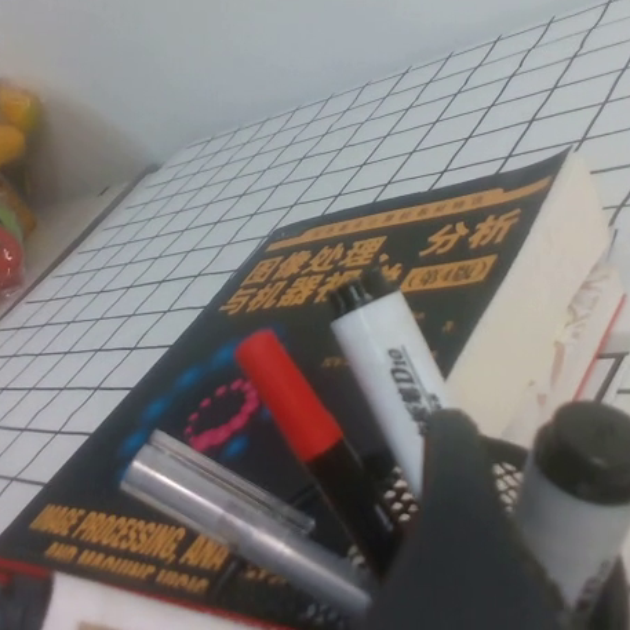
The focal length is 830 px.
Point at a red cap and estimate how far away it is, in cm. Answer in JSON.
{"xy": [308, 423], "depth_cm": 16.1}
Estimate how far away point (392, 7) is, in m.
0.741
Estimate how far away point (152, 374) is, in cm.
39.3
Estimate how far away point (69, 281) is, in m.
0.820
